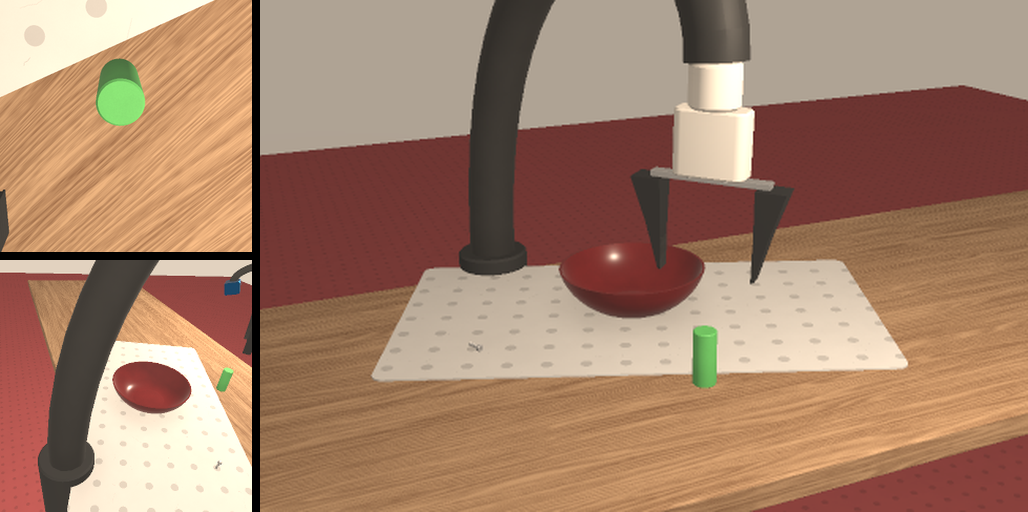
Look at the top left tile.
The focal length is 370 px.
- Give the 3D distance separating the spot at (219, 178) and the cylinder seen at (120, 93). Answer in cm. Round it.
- Best guess: 12 centimetres.
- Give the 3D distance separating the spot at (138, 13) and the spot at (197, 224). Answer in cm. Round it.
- Best guess: 15 centimetres.
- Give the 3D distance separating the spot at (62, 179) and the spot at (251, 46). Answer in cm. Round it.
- Best guess: 15 centimetres.
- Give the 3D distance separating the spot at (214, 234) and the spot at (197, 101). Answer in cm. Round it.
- Best guess: 10 centimetres.
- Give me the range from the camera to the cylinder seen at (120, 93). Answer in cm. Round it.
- Somewhere near 18 centimetres.
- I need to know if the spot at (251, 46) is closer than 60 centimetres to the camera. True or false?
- true
